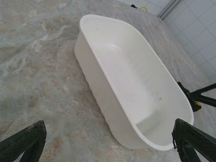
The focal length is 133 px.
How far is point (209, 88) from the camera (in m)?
0.292
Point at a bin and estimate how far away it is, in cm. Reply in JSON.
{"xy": [98, 84], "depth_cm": 19.7}
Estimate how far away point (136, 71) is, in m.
0.314
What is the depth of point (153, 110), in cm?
28.1
